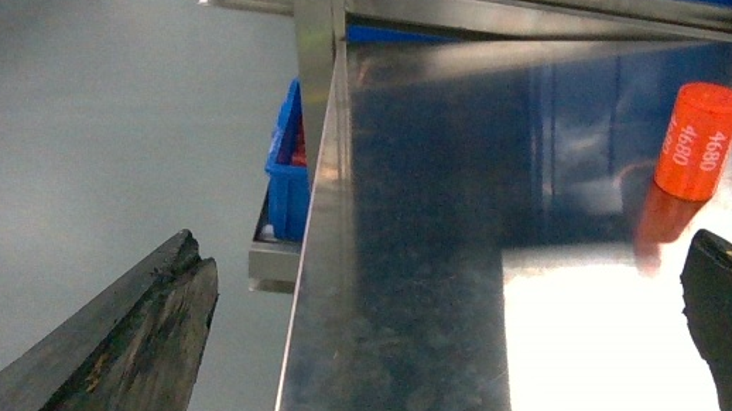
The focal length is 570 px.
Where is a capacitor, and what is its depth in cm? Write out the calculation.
Pixel: (698, 140)
Endpoints: (679, 198), (717, 84)
Apparent size = sqrt((717 - 679)^2 + (198 - 84)^2) = 120 px
True size ≈ 9.5 cm
Depth = focal length * true size / apparent size = 570 * 9.5 / 120 = 45.1 cm
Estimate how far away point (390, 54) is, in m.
0.711
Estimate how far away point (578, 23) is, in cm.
75.9
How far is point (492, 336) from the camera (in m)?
0.341
